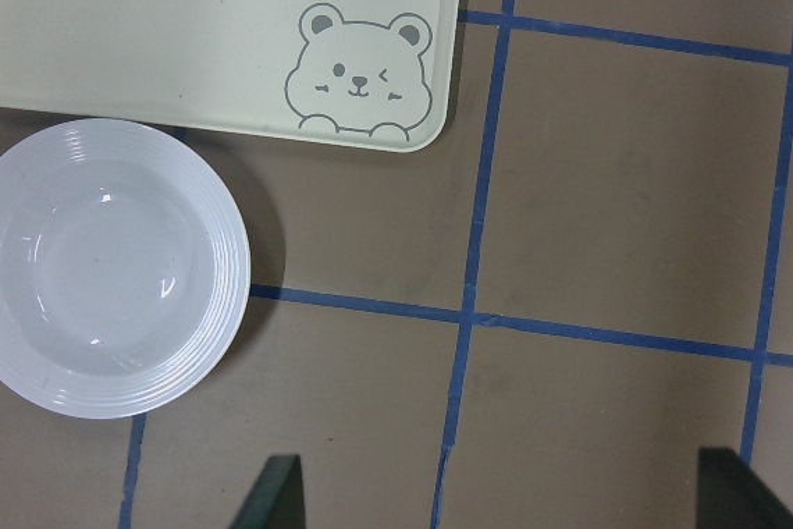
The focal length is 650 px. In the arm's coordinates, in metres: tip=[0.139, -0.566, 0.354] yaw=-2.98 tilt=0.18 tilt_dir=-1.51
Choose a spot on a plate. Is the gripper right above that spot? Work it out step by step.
Plate: pixel (105, 266)
Going straight down, the gripper lands at: (457, 335)
Gap right in the image ≈ -0.275 m
Gap up in the image ≈ 0.061 m
Image right, in the arm's axes = (cos(yaw), sin(yaw)) = (cos(-2.98), sin(-2.98)) = (-0.987, -0.161)
Image up, in the arm's axes = (-sin(yaw), cos(yaw)) = (0.161, -0.987)
Move = gap right · image right + gap up · image up = -0.275 · (-0.987, -0.161) + 0.061 · (0.161, -0.987) = (0.281, -0.016) m
Target = tip + move = (0.139, -0.566) + (0.281, -0.016) = (0.420, -0.582) m
Length of the move = √(0.281² + (-0.016)²) = 0.281 m
Lined up (within 0.02 m)? 0.281 ≥ 0.02, so no
